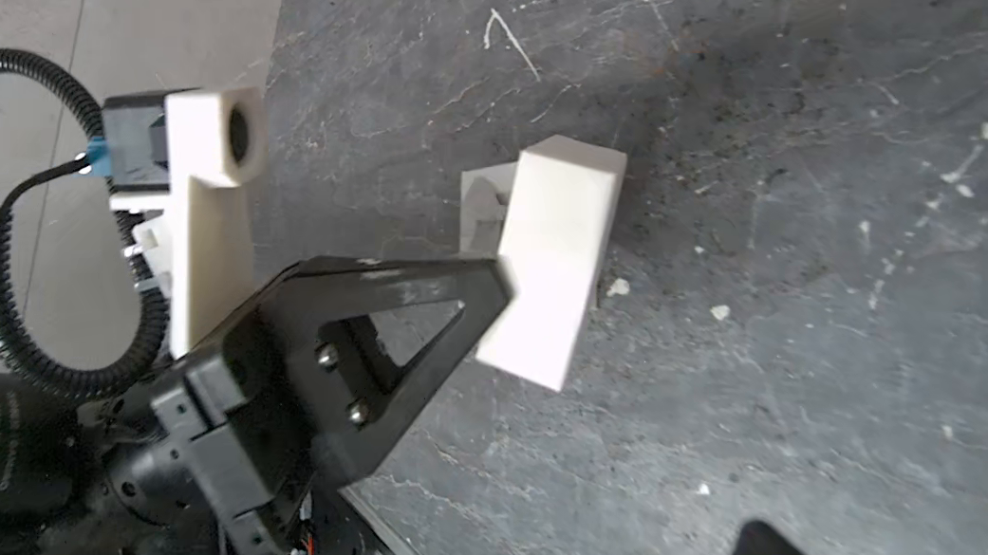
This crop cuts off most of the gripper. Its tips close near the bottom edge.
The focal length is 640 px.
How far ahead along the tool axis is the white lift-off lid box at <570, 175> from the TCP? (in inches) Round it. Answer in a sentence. Along where the gripper points, the separation between its tips and the white lift-off lid box at <570, 175> is 5 in.
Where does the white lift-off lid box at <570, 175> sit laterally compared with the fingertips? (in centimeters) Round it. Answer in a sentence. Laterally, the white lift-off lid box at <570, 175> lies away from the gripper tips by 4 cm right.
